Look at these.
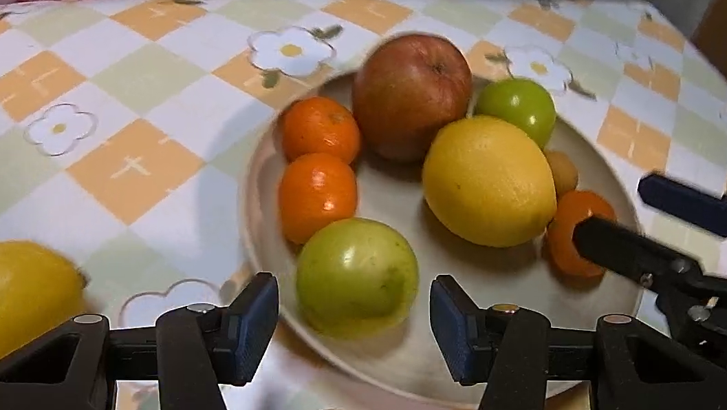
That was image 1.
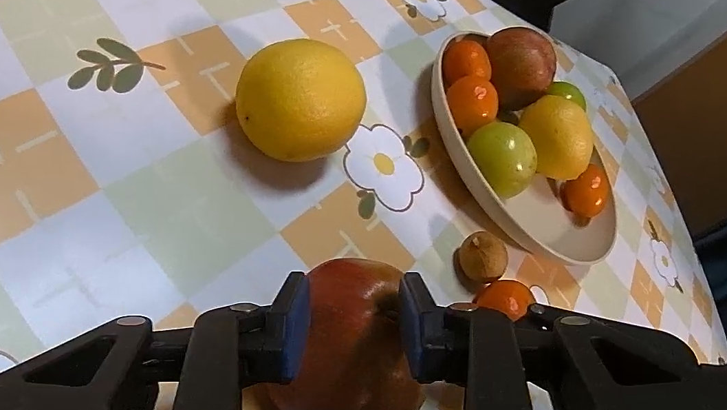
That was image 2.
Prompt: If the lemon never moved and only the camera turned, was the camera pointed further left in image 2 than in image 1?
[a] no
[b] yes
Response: a

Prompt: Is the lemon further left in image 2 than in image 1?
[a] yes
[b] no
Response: a

